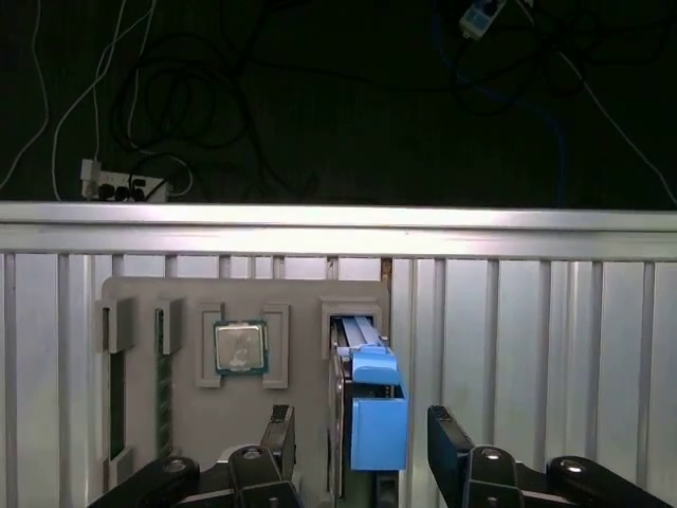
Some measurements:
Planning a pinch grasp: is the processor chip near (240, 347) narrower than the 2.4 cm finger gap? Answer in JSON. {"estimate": false}
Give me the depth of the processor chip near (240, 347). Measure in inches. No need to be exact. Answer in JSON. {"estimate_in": 11}
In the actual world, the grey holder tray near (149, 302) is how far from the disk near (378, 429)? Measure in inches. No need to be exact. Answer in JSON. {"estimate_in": 8}
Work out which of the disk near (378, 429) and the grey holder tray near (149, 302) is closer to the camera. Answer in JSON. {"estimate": "disk"}
